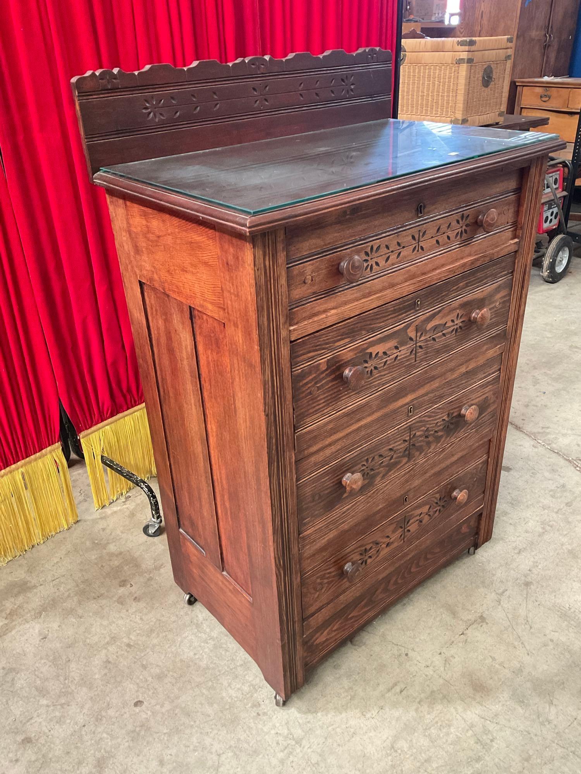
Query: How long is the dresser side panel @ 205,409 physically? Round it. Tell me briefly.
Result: It's about 4 ft long.
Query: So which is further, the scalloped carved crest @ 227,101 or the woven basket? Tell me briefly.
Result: I'd go with the woven basket.
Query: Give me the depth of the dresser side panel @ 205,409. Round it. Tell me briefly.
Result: Looks like 6 ft.
